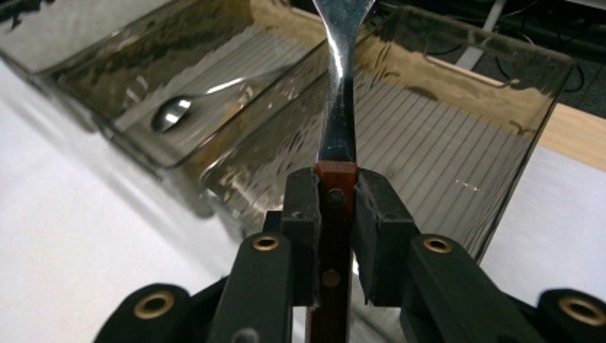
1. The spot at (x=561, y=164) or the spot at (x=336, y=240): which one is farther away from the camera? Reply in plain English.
In this photo, of the spot at (x=561, y=164) and the spot at (x=336, y=240), the more distant one is the spot at (x=561, y=164).
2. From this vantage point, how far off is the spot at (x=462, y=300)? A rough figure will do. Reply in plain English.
The camera is separated from the spot at (x=462, y=300) by 0.05 m.
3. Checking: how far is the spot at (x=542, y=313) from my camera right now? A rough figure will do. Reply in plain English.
Relative to the camera, the spot at (x=542, y=313) sits at a depth of 0.06 m.
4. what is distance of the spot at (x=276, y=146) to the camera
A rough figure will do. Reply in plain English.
The spot at (x=276, y=146) lies at roughly 0.25 m from the camera.
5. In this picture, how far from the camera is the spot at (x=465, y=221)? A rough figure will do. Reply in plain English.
The spot at (x=465, y=221) lies at roughly 0.25 m from the camera.
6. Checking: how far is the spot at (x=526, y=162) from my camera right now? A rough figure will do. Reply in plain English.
In camera coordinates, the spot at (x=526, y=162) has a depth of 0.19 m.
